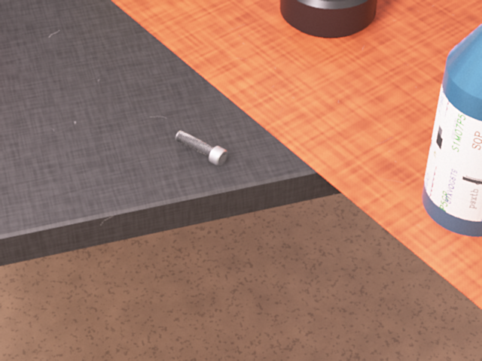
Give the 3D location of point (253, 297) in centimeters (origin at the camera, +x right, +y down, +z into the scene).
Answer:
(1.9, 18.1, 162.3)

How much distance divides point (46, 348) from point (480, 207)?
1023mm

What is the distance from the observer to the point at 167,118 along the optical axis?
0.76m

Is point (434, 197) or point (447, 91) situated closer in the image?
point (447, 91)

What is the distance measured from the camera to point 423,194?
27.29 inches

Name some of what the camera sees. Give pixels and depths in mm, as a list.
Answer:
- bolt (203, 148): 722 mm

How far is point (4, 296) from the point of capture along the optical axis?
162.1 centimetres

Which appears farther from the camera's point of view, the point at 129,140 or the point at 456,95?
the point at 129,140

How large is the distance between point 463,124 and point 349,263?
1.07 meters

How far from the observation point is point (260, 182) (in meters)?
0.71

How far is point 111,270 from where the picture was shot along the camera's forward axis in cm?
166.0

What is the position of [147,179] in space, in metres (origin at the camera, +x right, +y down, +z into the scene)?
(-0.064, -0.001, 0.712)

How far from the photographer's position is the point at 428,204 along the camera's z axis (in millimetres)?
685

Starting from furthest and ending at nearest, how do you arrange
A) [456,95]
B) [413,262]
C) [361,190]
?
[413,262] → [361,190] → [456,95]

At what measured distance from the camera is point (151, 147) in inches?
28.94

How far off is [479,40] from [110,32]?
1.098 ft

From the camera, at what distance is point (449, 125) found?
630mm

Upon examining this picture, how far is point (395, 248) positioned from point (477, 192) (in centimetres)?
105.9
